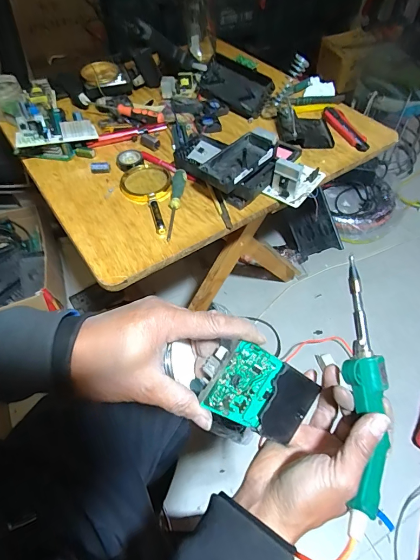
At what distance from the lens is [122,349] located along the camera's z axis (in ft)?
0.839

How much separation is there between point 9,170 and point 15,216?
149mm

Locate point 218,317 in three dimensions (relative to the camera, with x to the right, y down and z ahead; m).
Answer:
(0.007, 0.030, 0.276)

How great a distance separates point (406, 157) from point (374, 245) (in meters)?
0.487

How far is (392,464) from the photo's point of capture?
2.756ft

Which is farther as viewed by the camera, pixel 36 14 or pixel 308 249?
pixel 36 14

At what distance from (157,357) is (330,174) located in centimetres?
51.3

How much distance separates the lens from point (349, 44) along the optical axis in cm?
151.5

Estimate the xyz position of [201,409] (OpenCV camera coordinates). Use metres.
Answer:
(-0.007, 0.104, 0.278)

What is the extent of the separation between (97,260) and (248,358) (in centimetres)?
31.9

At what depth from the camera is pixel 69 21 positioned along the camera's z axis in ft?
4.533

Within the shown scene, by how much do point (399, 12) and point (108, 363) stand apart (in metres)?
1.861

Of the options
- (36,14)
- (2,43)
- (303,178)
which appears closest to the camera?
(303,178)

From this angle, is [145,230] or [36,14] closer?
[145,230]

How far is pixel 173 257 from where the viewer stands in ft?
1.737

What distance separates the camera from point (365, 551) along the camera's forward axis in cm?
73.4

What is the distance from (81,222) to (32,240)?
673 millimetres

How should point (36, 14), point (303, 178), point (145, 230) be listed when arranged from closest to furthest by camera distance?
point (145, 230), point (303, 178), point (36, 14)

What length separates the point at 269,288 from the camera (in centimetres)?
114.5

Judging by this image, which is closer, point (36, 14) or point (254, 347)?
point (254, 347)

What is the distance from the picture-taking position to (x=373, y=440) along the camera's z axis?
0.961 ft

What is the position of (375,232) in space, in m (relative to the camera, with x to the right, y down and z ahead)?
(0.588, -0.170, 1.238)

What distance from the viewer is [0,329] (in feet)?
0.832
